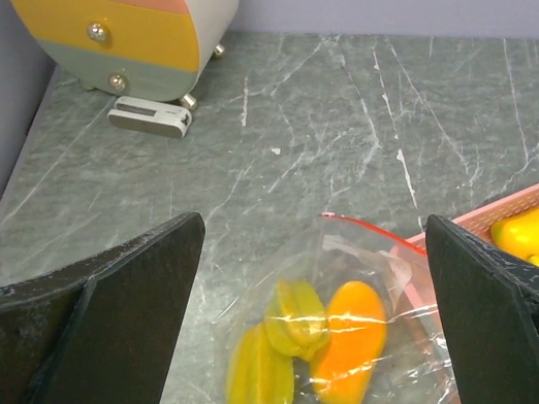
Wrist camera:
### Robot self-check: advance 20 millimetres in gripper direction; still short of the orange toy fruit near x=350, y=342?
Yes

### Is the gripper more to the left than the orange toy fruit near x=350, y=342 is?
Yes

